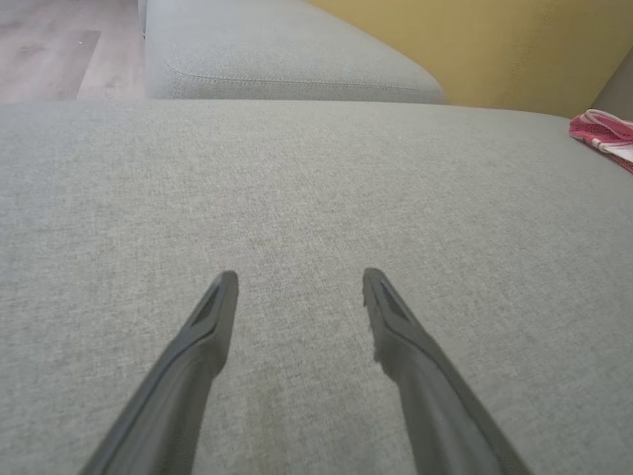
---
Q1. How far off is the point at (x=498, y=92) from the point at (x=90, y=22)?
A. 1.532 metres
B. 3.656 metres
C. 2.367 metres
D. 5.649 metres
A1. C

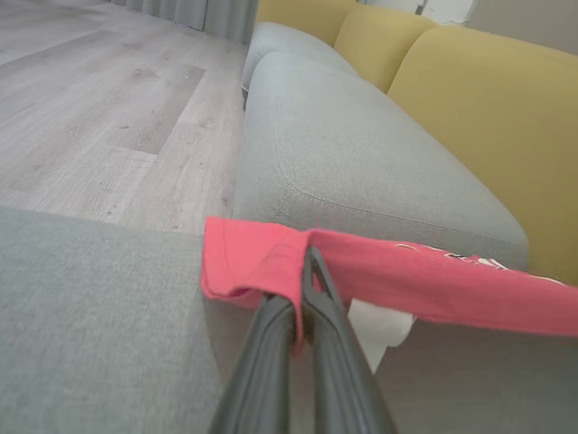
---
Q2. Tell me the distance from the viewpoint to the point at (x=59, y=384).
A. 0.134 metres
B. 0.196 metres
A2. A

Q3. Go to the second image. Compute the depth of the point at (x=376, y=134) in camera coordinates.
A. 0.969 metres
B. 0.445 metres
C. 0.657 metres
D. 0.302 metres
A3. C

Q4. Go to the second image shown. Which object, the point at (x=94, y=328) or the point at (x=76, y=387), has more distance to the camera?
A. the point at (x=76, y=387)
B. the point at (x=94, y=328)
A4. B

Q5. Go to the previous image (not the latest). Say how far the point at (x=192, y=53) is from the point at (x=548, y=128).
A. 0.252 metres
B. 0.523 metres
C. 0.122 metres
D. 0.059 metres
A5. B

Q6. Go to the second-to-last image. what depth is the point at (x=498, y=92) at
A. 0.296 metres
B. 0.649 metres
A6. B

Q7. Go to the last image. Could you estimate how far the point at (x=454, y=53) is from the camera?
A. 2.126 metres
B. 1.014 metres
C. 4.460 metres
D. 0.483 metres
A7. B

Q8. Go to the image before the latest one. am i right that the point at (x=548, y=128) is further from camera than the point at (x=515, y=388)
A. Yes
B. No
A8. A

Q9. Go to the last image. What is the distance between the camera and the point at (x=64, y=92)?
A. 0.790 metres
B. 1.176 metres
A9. B

